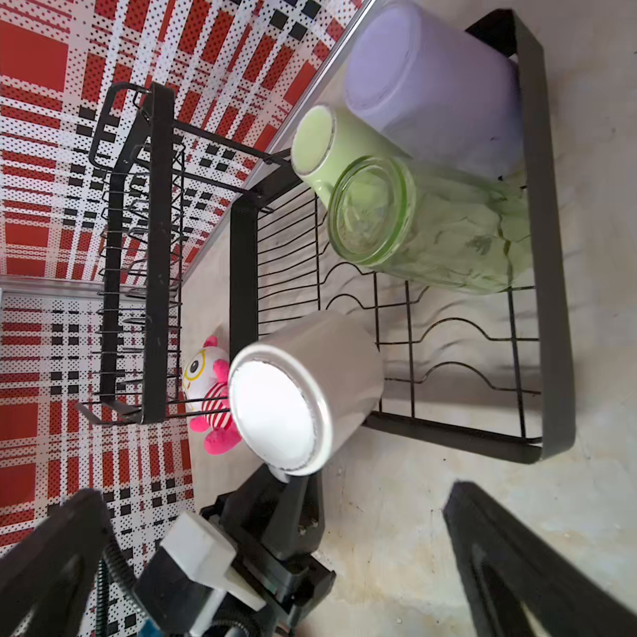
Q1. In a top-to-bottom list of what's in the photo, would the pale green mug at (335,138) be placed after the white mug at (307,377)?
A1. no

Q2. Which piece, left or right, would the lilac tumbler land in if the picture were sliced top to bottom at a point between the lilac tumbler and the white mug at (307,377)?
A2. right

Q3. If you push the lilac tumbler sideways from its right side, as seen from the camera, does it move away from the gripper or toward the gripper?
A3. toward the gripper

